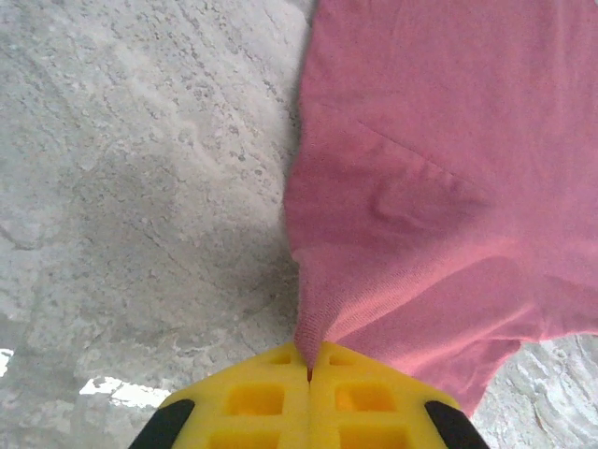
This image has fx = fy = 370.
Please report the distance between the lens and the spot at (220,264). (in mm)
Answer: 133 millimeters.
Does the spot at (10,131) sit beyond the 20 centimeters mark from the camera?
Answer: No.
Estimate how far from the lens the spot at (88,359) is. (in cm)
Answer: 11.8 centimeters.
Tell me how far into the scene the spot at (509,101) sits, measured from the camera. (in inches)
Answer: 7.5 inches.
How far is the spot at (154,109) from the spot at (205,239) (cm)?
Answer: 4.6 centimeters.
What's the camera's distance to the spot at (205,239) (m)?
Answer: 0.130 meters.
